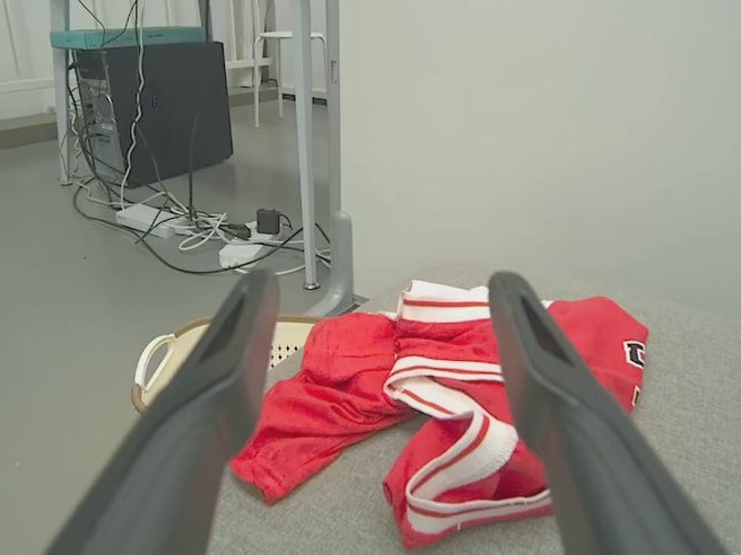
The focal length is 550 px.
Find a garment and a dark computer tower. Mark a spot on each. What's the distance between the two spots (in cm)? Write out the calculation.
Garment: at (393, 366), depth ~ 32.9 cm
Dark computer tower: at (182, 132), depth ~ 196.3 cm
Difference in the image plane ~ 92.3 cm
Depth difference = 196.3 - 32.9 = 163.4 cm
Distance = sqrt(difference in the image plane**2 + depth difference**2) = sqrt(92.3**2 + 163.4**2) = 187.7 cm
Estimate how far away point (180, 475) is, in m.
0.067
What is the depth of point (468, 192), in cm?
86.4
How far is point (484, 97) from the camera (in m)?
0.798
